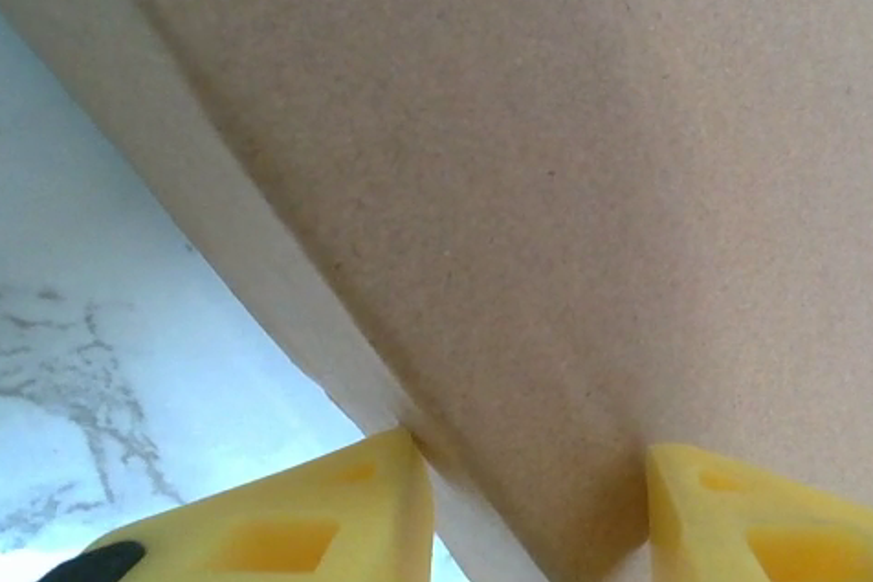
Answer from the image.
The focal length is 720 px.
1. Could you work out how far sideways the hand must move to line up with the creased box at column 648, row 145? Answer in centimeters.
1.3 centimetres right.
2. How far does the hand have to reach forward to get level with the creased box at column 648, row 145? Answer in centimeters.
Around 1.8 centimetres.
